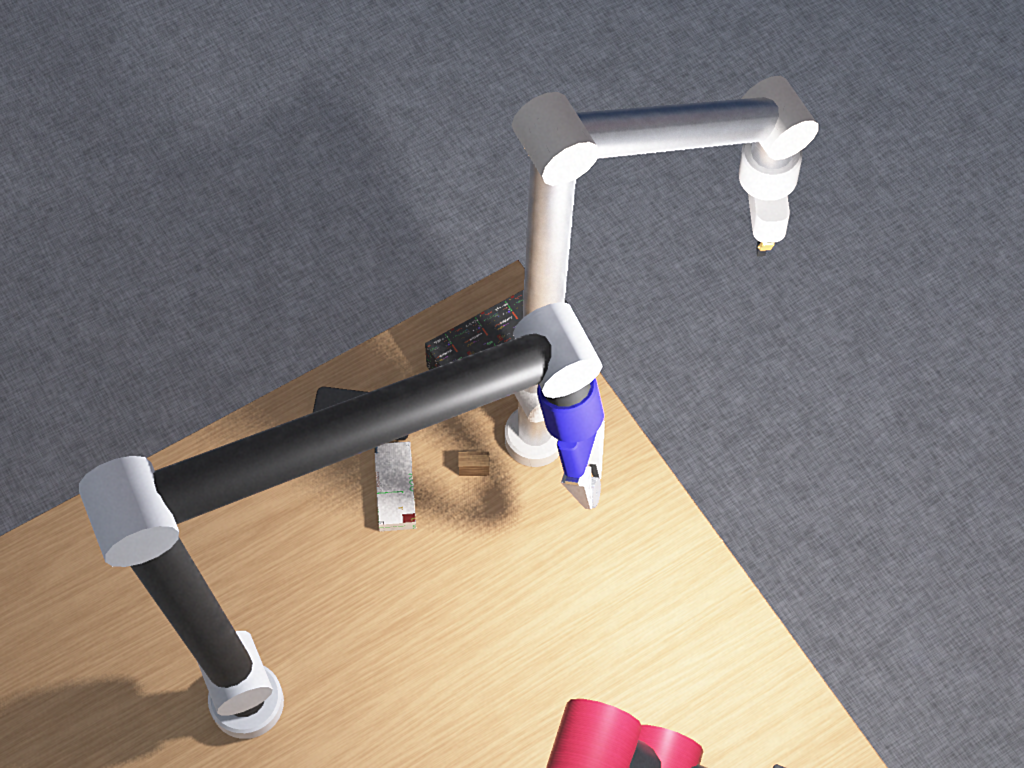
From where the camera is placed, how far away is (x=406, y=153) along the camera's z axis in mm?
3740

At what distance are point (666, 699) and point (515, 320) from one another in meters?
0.57

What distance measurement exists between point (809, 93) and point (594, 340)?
0.81 meters

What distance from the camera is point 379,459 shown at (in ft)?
7.79

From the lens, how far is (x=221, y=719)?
2197mm

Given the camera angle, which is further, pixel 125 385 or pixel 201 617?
pixel 125 385

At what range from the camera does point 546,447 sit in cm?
237.7

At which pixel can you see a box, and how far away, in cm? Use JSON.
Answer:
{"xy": [395, 486], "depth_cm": 235.7}

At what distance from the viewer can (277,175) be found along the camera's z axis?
12.172 feet

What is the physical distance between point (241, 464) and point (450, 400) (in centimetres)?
24.9

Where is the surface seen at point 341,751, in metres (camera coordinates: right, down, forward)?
(-0.223, 0.481, 2.216)

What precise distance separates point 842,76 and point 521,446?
1824 mm

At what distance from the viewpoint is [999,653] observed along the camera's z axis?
3.24m

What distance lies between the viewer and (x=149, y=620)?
2293 mm

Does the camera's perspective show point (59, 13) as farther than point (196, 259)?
Yes

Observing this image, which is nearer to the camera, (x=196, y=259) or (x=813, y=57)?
(x=196, y=259)

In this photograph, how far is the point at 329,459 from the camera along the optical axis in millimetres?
1718

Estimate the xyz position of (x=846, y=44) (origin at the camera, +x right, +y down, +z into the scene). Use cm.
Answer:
(76.8, -78.0, 389.0)
